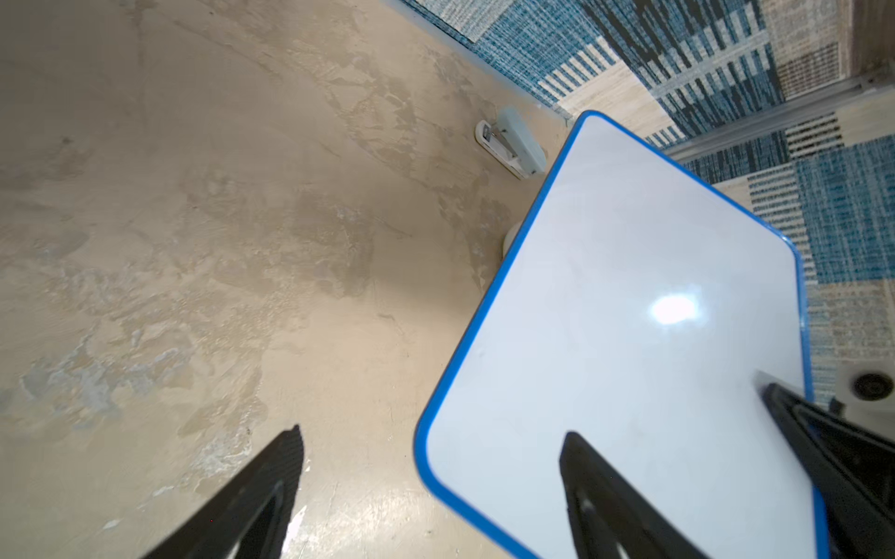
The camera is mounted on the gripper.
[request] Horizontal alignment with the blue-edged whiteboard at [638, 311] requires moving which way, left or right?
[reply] Right.
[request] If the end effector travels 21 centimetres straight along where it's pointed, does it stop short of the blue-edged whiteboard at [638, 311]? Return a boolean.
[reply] False
